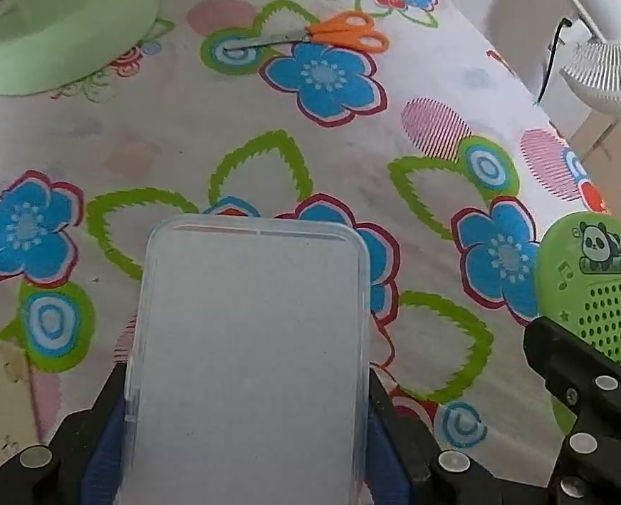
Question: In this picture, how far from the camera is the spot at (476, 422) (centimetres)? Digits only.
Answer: 20.6

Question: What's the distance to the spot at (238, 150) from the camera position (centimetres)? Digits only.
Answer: 25.5

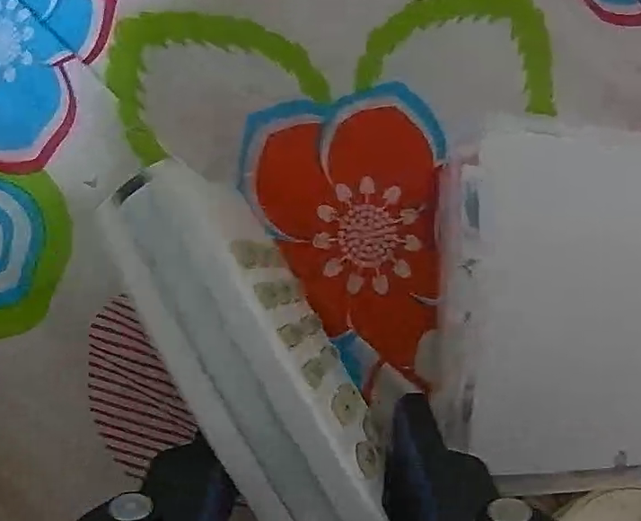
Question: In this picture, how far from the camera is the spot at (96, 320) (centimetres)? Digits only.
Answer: 13.1

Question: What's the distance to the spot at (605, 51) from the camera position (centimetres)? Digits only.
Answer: 15.3

